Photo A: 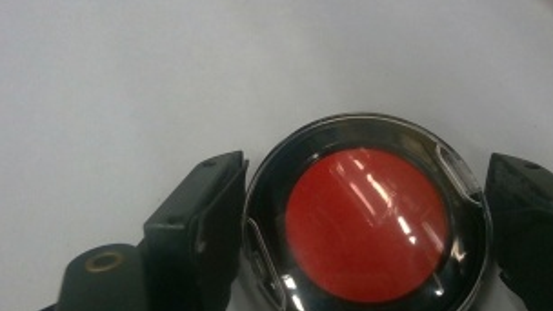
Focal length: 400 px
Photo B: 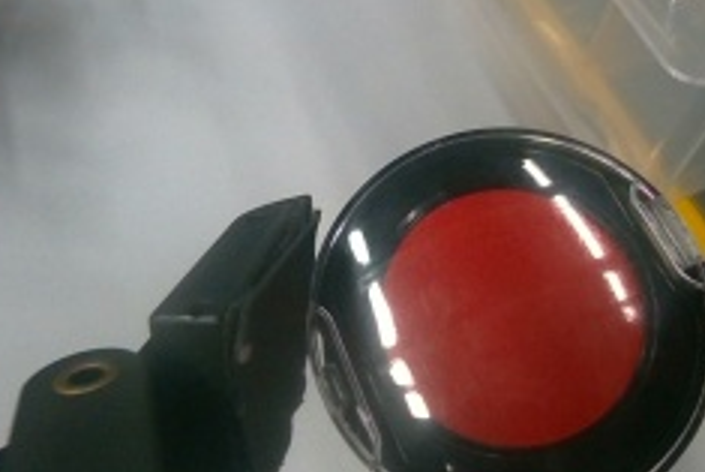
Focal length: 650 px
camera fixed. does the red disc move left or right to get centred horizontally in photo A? left
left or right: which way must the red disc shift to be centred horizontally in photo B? left
